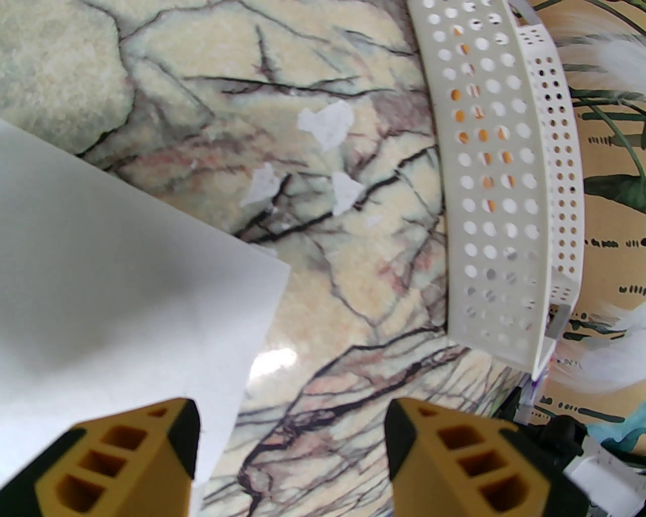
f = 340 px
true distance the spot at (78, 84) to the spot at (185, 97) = 4.5cm.
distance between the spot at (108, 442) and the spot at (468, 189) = 22.1cm.
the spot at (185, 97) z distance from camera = 11.9cm.
